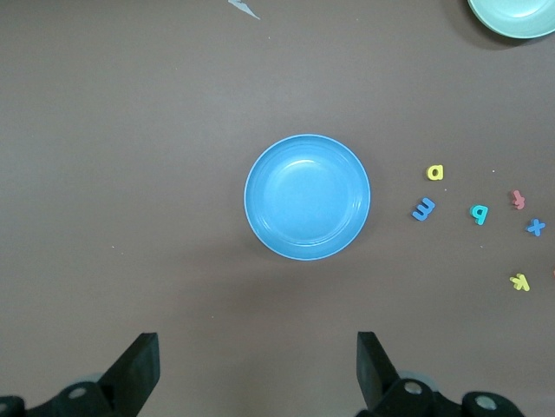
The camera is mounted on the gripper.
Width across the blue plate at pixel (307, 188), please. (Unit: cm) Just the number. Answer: 19.5
